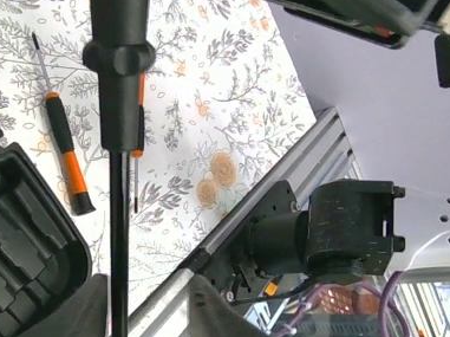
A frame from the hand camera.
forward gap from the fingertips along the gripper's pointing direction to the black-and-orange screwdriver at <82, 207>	154 mm.
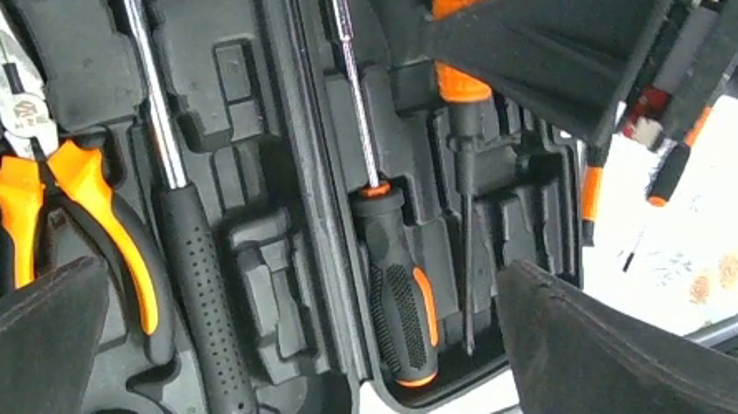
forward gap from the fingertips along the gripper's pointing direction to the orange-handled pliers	70 mm.
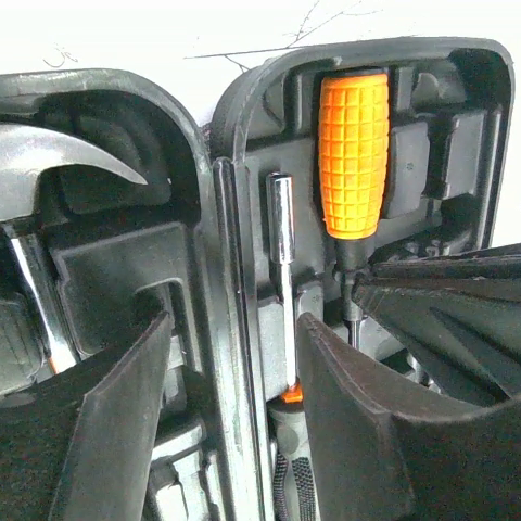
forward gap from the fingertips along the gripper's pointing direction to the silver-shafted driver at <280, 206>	34 mm.
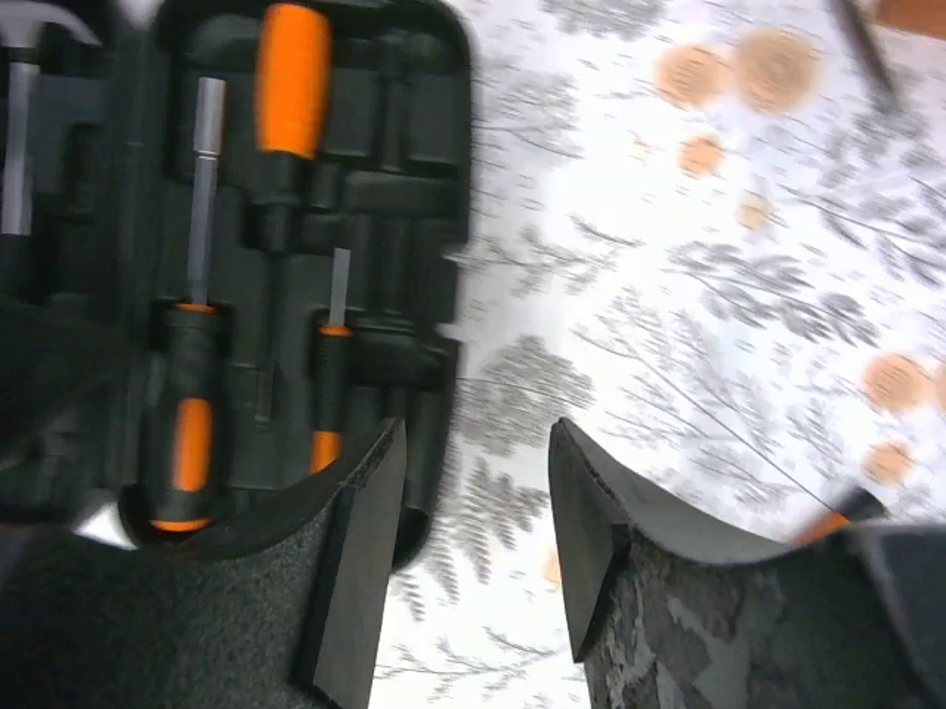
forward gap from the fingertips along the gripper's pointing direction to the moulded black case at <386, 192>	150 mm.
